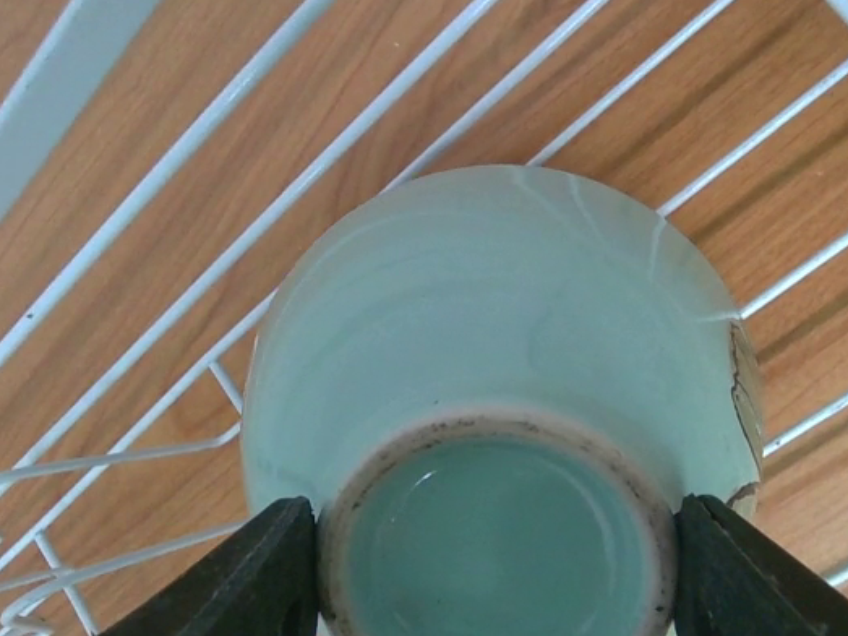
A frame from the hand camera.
forward reach from the gripper tips to the small pale-green ceramic cup seen at (501, 365):
6mm
approach-axis distance from the fingertips to the dish rack seen at (20, 635):
110mm
offset from gripper axis to the small pale-green ceramic cup seen at (501, 365):
right: 1mm, then up: 26mm
up/down move to align with the dish rack seen at (20, 635) (tool frame):
down: 169mm
